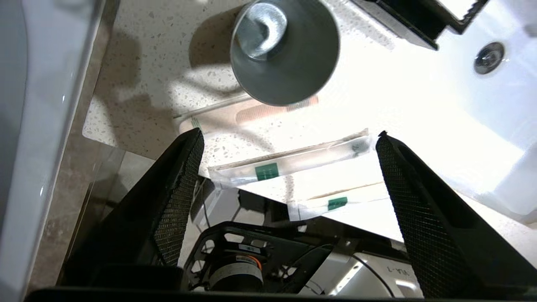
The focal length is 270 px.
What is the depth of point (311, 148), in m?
0.359
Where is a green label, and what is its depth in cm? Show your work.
Pixel: (267, 172)
Endpoints: (256, 174), (277, 169)
Apparent size = √((277 - 256)² + (174 - 169)²) = 22 px
Physical size ≈ 2.8 cm
Distance = focal length · physical size / apparent size = 270 · 2.8 / 22 = 34.4 cm
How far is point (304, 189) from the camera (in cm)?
39.4
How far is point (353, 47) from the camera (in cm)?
31.0
